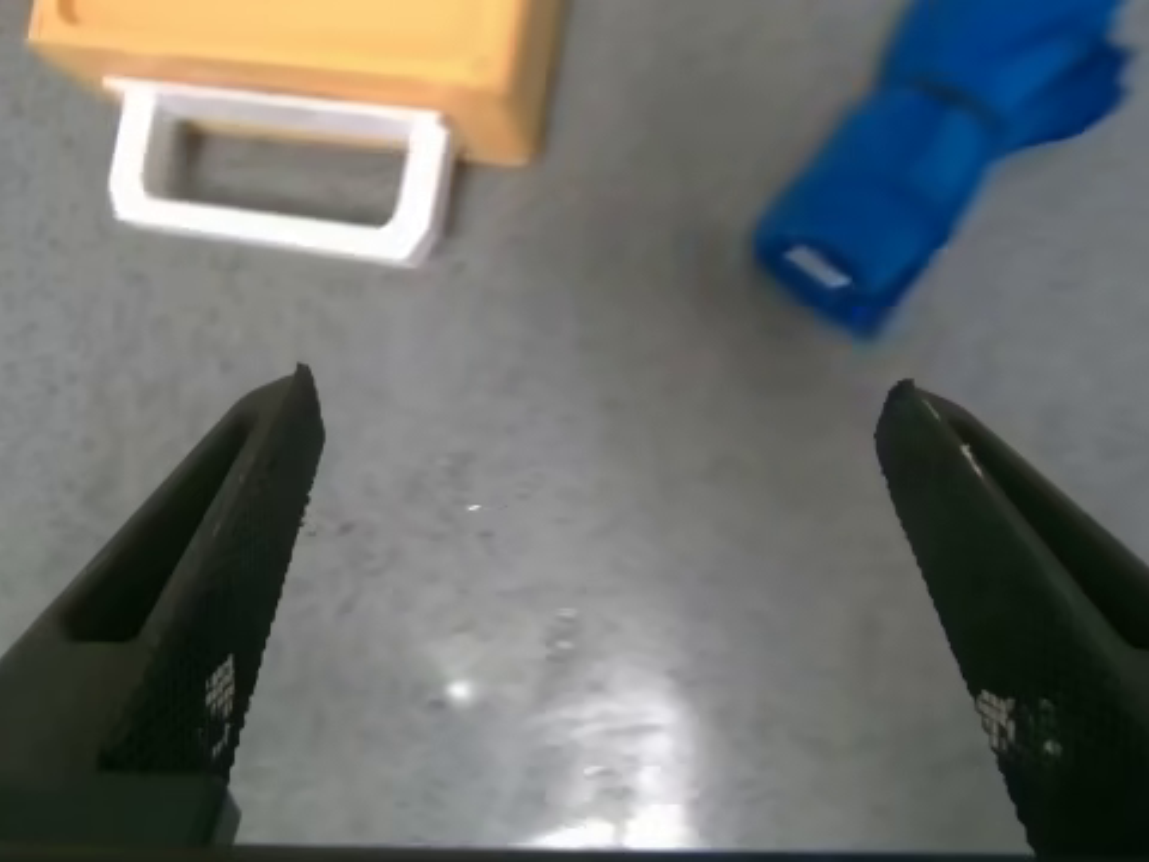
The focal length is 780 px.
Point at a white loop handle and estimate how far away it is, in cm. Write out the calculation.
Position in the image: (159, 104)
Opposite edges: (266, 245), (282, 95)
Size in pixels = √((282 − 266)² + (245 − 95)²) = 151 px
Actual size ≈ 5.9 cm
Distance = focal length × actual size / size in pixels = 780 × 5.9 / 151 = 30.5 cm
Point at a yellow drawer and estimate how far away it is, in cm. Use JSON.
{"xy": [446, 56], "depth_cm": 27.7}
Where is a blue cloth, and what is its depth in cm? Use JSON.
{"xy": [1001, 68], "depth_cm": 27.9}
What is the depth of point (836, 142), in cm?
29.4
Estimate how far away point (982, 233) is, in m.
0.323
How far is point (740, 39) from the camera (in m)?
0.341
